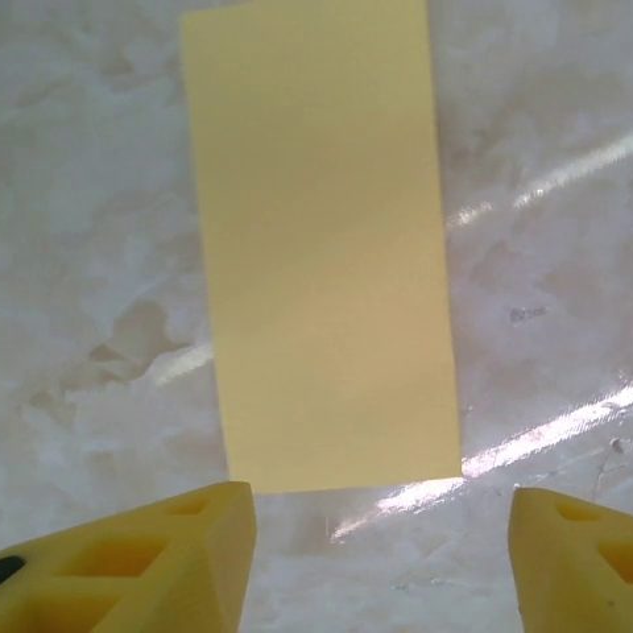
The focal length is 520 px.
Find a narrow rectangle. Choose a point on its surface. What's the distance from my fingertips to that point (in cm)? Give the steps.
Where the fingertips would meet: pixel (383, 510), depth ≈ 9.4 cm
Narrow rectangle: pixel (313, 95), depth ≈ 19.9 cm
Ahead = object depth - fingertip depth = 19.9 - 9.4 = 10.5 cm
Right of the fingertips ≈ -2.6 cm
Down from the fingertips ≈ -12.1 cm
Straight-line distance = √(ahead² + right² + down²) = √(10.5² + (-2.6)² + (-12.1)²) = 16.2 cm
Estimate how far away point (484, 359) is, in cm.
21.5
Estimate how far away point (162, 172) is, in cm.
20.7
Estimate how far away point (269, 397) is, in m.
0.221
